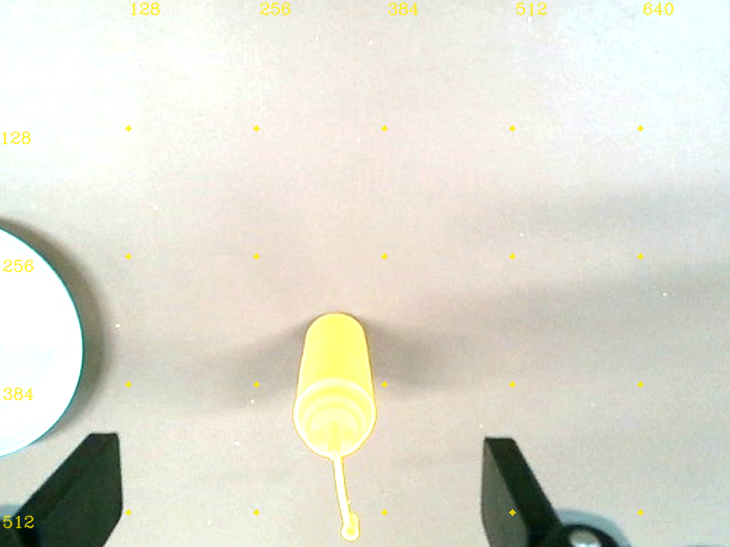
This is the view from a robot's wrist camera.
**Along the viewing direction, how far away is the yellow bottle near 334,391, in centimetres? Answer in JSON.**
{"result_cm": 36.2}

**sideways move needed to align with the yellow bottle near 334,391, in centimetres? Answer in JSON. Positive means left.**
{"left_cm": -0.5}

